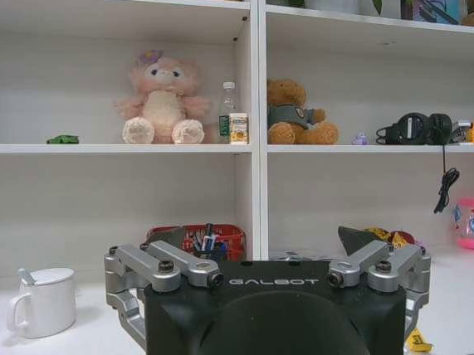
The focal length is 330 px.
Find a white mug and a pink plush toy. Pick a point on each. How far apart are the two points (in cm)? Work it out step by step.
White mug: at (46, 300), depth ≈ 56.3 cm
Pink plush toy: at (161, 109), depth ≈ 82.6 cm
Difference in the image plane ≈ 39.8 cm
Depth difference = 82.6 - 56.3 = 26.3 cm
Total distance = √(difference in the image plane² + depth difference²) = √(39.8² + 26.3²) = 47.7 cm
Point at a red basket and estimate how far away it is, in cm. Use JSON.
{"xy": [198, 241], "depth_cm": 76.6}
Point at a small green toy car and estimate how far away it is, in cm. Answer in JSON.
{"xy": [64, 140], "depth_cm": 72.4}
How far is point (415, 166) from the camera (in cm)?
115.0
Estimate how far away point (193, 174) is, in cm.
97.8
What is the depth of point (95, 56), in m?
0.925
